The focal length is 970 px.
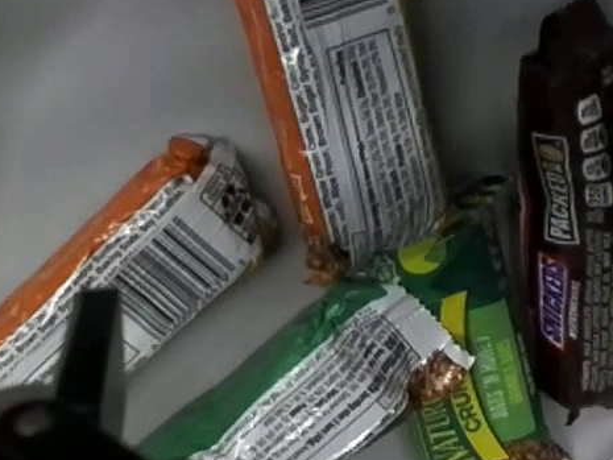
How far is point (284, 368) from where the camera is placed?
284mm

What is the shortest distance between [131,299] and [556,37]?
0.14 metres

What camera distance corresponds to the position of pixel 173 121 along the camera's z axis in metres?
0.28

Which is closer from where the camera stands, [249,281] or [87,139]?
[87,139]

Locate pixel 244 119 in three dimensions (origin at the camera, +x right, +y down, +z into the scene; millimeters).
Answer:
(-19, -33, 283)

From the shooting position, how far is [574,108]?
0.27 m

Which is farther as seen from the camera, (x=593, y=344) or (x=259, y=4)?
(x=593, y=344)

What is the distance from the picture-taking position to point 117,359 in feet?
0.46

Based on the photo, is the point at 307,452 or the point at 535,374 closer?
the point at 307,452

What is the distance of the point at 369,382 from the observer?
0.939 feet

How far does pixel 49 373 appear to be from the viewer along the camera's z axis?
0.29m

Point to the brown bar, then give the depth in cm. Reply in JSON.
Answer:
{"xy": [580, 212], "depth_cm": 28.2}

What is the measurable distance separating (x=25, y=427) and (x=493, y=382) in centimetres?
21.0

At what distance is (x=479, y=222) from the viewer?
0.946 ft

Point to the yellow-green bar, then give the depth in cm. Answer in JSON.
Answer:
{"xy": [508, 382], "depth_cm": 30.2}

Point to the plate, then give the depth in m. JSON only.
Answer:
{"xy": [88, 65], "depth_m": 0.267}

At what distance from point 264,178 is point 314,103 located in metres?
0.04

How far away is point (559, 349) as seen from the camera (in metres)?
0.31

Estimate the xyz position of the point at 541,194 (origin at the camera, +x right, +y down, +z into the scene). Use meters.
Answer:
(0.066, -0.010, 0.286)

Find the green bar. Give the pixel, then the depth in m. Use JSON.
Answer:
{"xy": [301, 396], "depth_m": 0.284}

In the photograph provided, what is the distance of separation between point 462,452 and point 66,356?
19.9 centimetres

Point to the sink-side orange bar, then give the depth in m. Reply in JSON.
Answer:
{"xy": [139, 272], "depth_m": 0.276}
